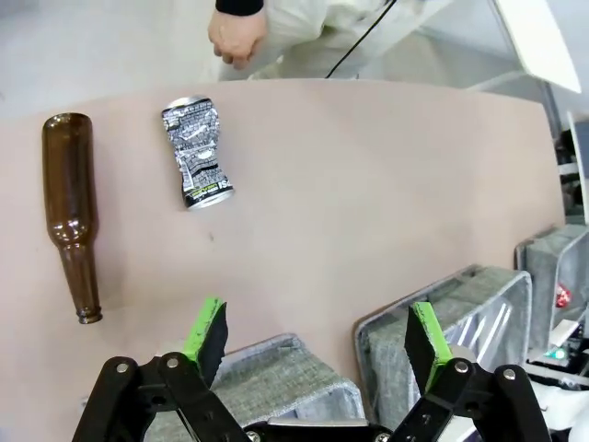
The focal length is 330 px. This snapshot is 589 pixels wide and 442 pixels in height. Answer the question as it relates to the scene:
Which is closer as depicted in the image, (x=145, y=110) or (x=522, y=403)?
(x=522, y=403)

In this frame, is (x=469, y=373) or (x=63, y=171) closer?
(x=469, y=373)

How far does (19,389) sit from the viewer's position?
0.731 ft

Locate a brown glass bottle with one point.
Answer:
(71, 212)

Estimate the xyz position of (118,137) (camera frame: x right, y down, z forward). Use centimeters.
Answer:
(-17.1, -9.1, 29.9)

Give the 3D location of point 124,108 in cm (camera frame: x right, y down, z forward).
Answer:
(-16.9, -12.4, 30.3)

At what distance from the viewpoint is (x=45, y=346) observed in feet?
0.804

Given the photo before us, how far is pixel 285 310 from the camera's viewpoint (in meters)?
0.368

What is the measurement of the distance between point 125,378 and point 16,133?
0.302m

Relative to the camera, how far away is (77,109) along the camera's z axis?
0.907 feet

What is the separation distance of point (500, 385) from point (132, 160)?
33.8cm

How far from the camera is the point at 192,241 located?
333 mm

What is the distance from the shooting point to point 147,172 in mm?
314

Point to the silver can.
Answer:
(198, 152)

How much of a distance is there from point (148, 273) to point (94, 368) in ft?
0.371

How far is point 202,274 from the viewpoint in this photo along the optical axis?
33.3cm

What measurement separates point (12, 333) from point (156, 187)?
0.212 metres

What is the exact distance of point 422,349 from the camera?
0.114 meters
